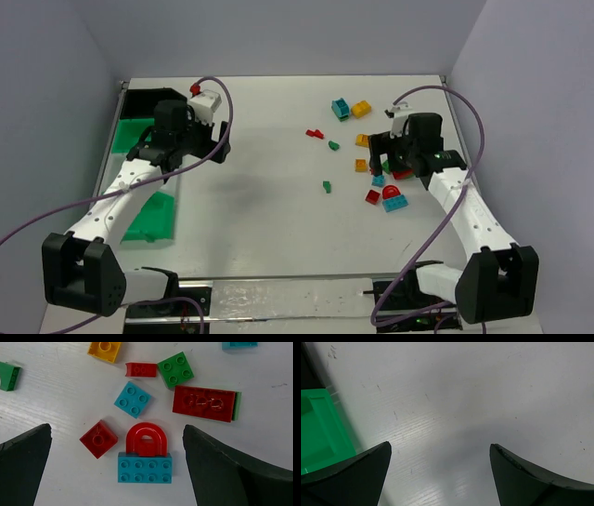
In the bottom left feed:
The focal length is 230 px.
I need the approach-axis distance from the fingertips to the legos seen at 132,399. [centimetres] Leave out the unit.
8.8
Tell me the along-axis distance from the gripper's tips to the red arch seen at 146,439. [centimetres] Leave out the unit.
6.1
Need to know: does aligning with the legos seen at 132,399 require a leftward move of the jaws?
no
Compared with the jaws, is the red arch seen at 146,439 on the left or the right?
right
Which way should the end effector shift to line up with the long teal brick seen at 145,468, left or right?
right
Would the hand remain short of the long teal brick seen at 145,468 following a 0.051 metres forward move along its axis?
no
